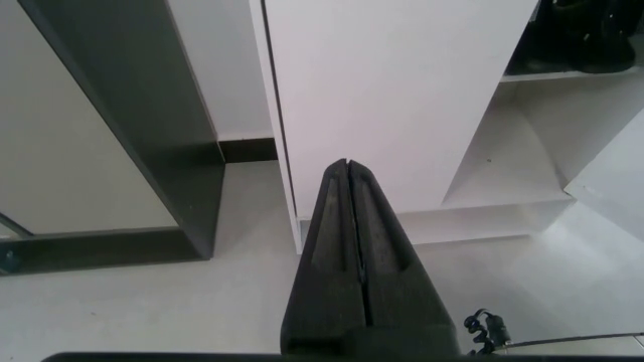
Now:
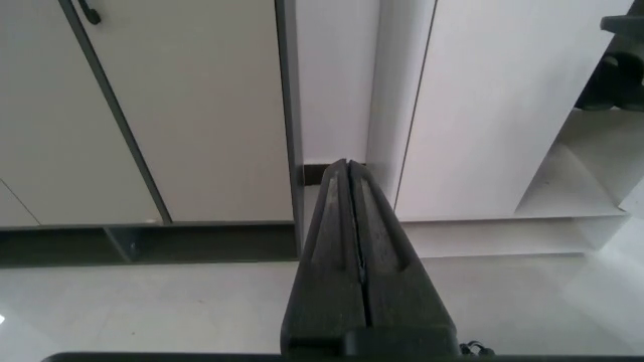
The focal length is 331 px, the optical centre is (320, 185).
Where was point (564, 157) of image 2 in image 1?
[515, 126]
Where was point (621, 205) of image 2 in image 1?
[567, 188]
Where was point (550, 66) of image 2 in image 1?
[460, 34]
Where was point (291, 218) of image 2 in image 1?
[174, 224]
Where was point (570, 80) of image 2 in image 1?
[490, 52]
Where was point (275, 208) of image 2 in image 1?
[151, 214]
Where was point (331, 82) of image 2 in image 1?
[225, 44]
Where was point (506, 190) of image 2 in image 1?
[428, 182]
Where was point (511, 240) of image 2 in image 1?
[448, 225]
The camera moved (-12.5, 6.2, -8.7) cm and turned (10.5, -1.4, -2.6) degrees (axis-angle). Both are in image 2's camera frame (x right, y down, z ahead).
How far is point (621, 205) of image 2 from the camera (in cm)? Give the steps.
In image 1: (567, 188)
Lens distortion: small
With the camera's turn undone = (567, 188) rotated by (-10.5, 1.4, 2.6) degrees = (584, 262)
Disparity in y = 262 - 205 = 57 px
Pixels from centre = 262 - 185 = 77 px
Depth = (focal length * move down - pixels from centre * move ahead) / disparity = (331 * 6.2 - 77 * (-8.7)) / 57 = (2052.2 - (-669.9)) / 57 = 2722.1 / 57 = 47.8 cm
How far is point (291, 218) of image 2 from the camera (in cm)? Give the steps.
In image 1: (174, 224)
Lens distortion: small
With the camera's turn undone = (174, 224) rotated by (-10.5, 1.4, 2.6) degrees = (175, 280)
Disparity in x = 175 - 291 = -116 px
Pixels from centre = 175 - 320 = -145 px
Depth = (focal length * move right - pixels from centre * move ahead) / disparity = (331 * (-12.5) - (-145) * (-8.7)) / (-116) = (-4137.5 - 1261.5) / (-116) = -5399 / (-116) = 46.5 cm
